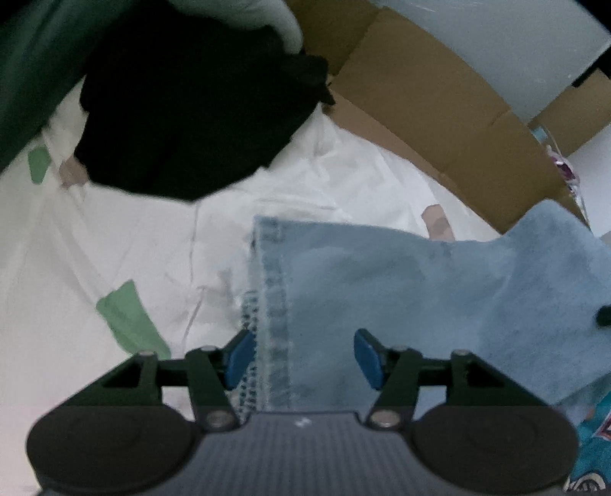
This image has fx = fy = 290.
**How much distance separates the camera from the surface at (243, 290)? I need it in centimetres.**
~24 centimetres

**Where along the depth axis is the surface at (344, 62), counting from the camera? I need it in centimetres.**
~44 centimetres

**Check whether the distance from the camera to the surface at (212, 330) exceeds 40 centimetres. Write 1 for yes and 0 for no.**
0

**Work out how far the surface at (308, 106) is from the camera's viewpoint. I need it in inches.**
~11 inches

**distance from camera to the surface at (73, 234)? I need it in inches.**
~7 inches

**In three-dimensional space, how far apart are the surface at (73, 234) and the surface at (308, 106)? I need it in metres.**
~0.28 metres

